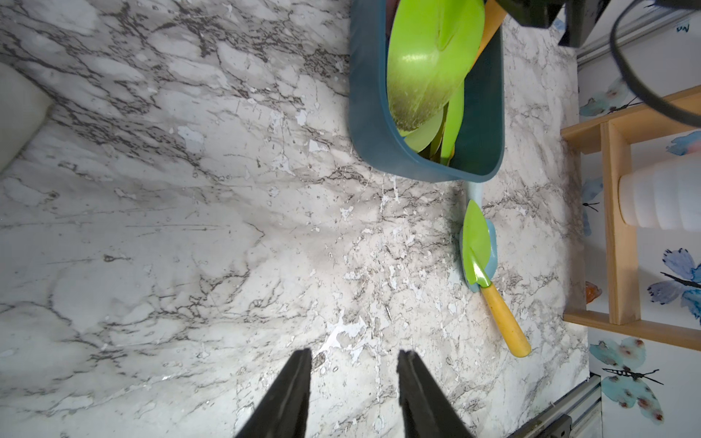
point (66, 76) distance to camera:
13 centimeters
point (130, 107) depth (from camera):
15 centimeters
point (569, 305) depth value:
50 centimeters
